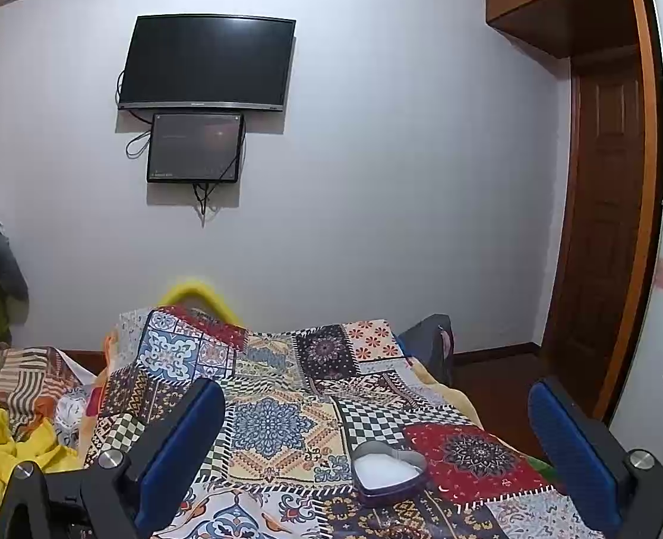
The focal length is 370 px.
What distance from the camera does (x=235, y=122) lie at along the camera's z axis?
1.381 meters

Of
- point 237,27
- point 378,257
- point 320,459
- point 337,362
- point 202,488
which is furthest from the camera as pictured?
point 378,257

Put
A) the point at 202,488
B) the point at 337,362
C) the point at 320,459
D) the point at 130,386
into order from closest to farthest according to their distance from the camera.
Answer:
the point at 202,488
the point at 320,459
the point at 130,386
the point at 337,362

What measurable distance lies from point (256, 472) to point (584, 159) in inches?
88.82

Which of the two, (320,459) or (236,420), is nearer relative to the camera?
(320,459)

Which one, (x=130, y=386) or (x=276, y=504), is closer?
(x=276, y=504)

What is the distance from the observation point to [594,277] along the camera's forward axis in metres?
1.672

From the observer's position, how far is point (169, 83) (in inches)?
49.76

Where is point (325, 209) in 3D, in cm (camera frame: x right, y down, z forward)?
(-2.8, -26.8, 162.6)

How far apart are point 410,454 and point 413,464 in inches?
0.56

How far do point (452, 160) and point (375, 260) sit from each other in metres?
0.649

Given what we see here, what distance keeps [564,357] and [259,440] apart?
2095 millimetres

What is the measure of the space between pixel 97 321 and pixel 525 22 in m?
2.654

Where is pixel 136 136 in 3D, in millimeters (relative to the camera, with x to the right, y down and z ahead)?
(-850, -565, 1338)

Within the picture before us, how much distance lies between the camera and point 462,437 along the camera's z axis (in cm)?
50.1

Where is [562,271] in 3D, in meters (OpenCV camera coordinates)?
(1.418, 0.008, 1.938)

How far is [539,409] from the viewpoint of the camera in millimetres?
91

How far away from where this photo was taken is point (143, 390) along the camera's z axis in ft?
1.972

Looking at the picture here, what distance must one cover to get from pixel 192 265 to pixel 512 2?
6.795ft

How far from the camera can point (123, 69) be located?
4.085 ft

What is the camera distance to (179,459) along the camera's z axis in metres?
0.080

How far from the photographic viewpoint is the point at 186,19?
1.211 meters

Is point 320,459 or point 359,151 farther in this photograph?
point 359,151
